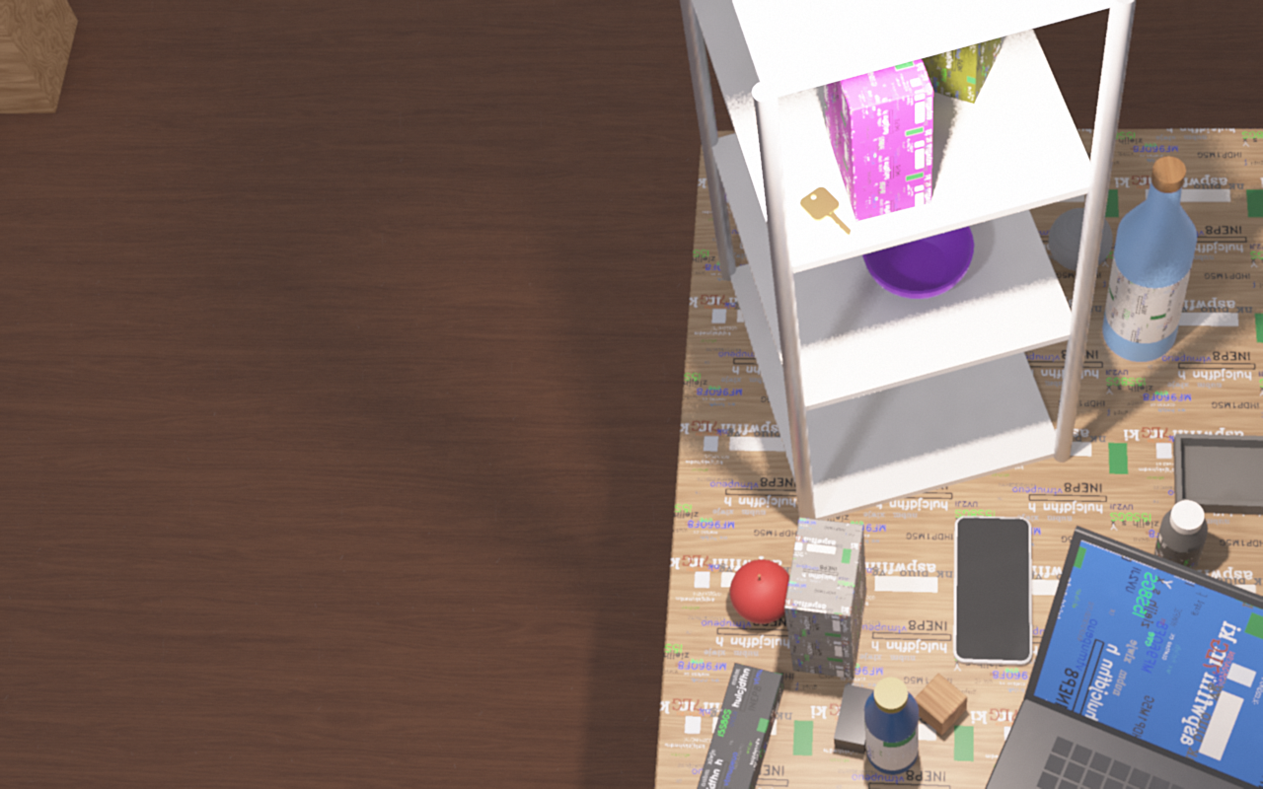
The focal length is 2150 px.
Estimate the distance between the camera and the block at x=852, y=720. I need it in metres. Just the number.
Answer:
2.07
Compute the depth of the bottle at x=891, y=727 in camera coordinates. I need it in metres. Just the number.
Answer:
1.96
From this vantage point, how far off is the box at x=826, y=597 in metres? Just the number.
Answer:
1.99
Give the 3D distance separating the block at x=852, y=720 and the bottle at x=891, y=727. I need it in metres. Just the number.
Answer:
0.11
how far away is the spot at pixel x=868, y=737 from the camera in this shot
I need it in metres. Just the number.
Answer:
2.01
Please report the distance between the lens and the spot at pixel x=811, y=642. I need it in metres. Just the number.
Answer:
2.05
how far away is the spot at pixel x=1025, y=537 from the camera in this shot
I need it in metres. Just the number.
Answer:
2.16
Let me know whether the spot at pixel x=1007, y=608 is farther from the camera than 4 m.
Answer:
no
